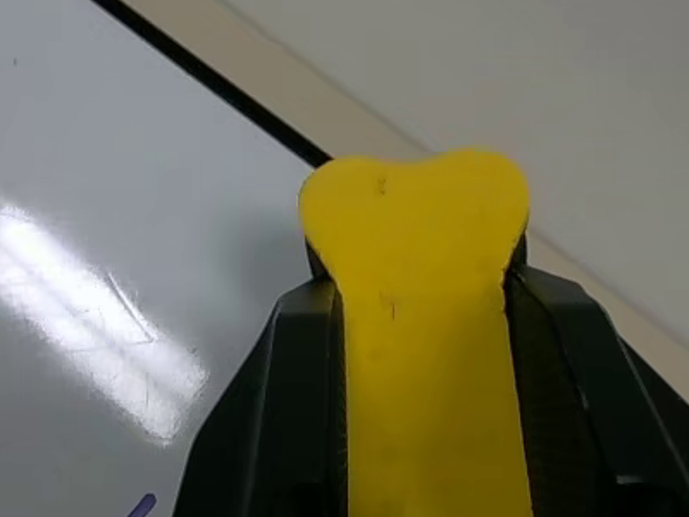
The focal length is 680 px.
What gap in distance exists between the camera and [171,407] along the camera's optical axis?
129 mm

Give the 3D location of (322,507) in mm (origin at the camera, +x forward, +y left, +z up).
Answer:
(63, 2, -23)

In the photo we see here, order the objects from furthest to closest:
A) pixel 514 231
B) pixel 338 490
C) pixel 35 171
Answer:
pixel 35 171
pixel 514 231
pixel 338 490

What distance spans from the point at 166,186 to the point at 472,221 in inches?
2.80

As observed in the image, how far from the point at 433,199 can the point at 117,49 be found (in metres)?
0.09

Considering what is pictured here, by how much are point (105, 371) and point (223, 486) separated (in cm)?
7.4

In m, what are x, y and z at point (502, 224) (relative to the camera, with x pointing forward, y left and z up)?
(0.099, -0.023, 0.005)

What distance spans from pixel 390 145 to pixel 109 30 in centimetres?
6.8

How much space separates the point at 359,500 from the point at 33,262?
3.45 inches

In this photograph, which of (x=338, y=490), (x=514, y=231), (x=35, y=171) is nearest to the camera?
(x=338, y=490)

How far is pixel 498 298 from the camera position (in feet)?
0.31

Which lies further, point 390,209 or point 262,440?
point 390,209

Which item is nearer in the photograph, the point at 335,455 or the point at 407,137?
the point at 335,455

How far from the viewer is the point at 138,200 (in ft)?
0.46

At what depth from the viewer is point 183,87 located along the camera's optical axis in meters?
0.15

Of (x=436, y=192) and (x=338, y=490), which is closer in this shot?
(x=338, y=490)

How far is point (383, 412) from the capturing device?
87 millimetres

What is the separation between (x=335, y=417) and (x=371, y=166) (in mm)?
46

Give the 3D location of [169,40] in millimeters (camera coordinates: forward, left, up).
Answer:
(151, 39, 49)

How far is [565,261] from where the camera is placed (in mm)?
137

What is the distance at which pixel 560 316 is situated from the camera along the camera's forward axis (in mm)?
79

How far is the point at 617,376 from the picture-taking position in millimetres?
70

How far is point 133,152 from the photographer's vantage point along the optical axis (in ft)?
0.47
